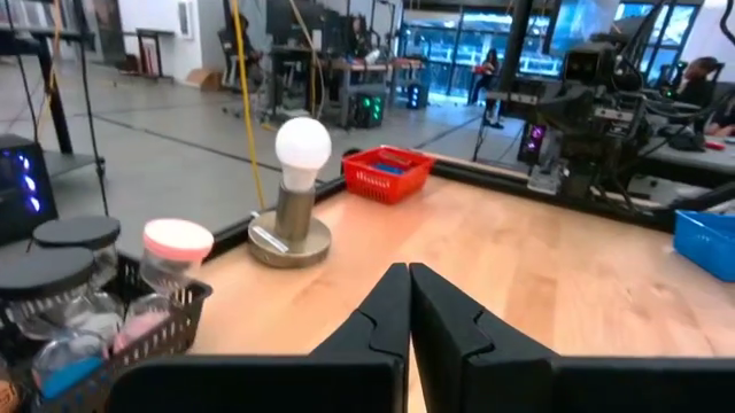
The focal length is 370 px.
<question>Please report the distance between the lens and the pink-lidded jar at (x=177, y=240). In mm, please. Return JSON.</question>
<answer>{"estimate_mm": 242}</answer>
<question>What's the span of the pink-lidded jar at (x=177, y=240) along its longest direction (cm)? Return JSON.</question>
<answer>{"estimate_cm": 5.0}</answer>
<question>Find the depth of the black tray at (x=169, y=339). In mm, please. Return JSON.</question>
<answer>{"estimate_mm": 264}</answer>
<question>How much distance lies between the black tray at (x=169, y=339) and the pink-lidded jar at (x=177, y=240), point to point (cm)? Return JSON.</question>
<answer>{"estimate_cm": 7.8}</answer>
